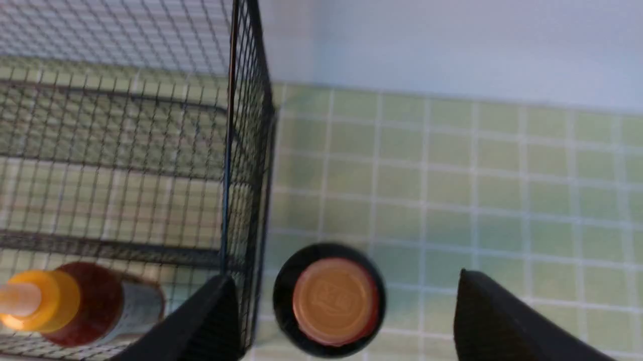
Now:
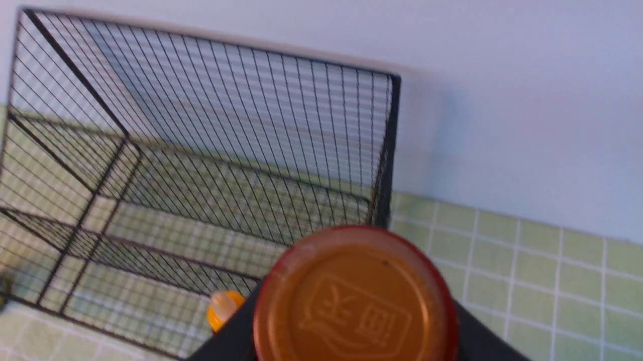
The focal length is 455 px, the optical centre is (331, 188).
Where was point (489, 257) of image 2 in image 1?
[398, 145]
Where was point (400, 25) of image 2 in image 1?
out of view
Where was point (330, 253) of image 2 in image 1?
moved
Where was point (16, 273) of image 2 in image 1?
out of view
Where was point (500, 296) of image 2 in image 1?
[414, 188]
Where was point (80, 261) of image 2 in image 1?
out of view
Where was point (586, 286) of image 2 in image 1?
[505, 159]
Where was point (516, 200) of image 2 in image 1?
[422, 72]
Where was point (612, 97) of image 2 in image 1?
out of view
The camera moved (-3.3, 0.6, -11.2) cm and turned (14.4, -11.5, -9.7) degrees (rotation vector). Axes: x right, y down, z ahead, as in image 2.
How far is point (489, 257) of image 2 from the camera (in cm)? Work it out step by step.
Match in image 1: (398, 145)
Lens distortion: small
Without the rotation = (398, 145) rotated by (-14.4, 11.5, 9.7) degrees = (494, 282)
Disparity in y = 282 − 257 = 25 px
Pixels from centre = 282 − 188 = 94 px
Depth = (focal length × move down − pixels from centre × move ahead) ÷ disparity = (455 × 0.6 − 94 × (-11.2)) ÷ 25 = (273 − (-1052.8)) ÷ 25 = 1325.8 ÷ 25 = 53.0 cm
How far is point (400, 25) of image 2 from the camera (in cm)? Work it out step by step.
Match in image 1: out of view, so can't triangulate
Depth by eye ≈ 35.3 cm
